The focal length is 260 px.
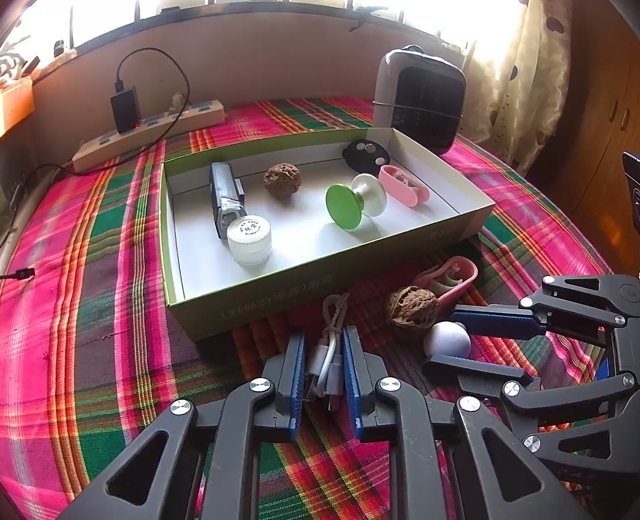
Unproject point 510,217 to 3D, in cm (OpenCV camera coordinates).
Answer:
(21.5, -5.0, 23.6)

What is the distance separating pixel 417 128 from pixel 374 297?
230 mm

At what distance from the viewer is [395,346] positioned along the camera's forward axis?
13.0 centimetres

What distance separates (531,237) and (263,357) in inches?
11.29

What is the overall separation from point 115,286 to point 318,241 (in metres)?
0.146

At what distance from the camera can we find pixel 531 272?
180 millimetres

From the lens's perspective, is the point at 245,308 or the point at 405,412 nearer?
the point at 405,412

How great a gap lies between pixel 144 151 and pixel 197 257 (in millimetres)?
249

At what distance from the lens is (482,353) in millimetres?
128

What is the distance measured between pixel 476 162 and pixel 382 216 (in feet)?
0.869

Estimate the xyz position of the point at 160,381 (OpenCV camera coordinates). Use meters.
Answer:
(-0.081, 0.061, 0.103)

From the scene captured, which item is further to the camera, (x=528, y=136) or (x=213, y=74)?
(x=528, y=136)

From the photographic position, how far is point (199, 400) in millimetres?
101

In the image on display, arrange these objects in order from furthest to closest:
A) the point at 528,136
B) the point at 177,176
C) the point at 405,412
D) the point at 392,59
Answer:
the point at 528,136, the point at 392,59, the point at 177,176, the point at 405,412

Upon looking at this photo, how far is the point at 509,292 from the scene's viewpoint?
16.2 centimetres

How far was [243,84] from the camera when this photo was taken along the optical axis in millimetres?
398

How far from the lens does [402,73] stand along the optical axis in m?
0.222

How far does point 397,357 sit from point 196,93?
508 mm

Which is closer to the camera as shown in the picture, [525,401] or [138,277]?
[525,401]

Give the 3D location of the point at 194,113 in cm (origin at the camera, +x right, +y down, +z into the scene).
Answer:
(-18.4, -21.7, 30.8)

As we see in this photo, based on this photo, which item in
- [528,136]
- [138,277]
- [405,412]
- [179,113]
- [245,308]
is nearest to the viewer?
[405,412]

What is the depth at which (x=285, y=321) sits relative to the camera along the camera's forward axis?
13.4cm

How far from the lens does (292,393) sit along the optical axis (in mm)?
73
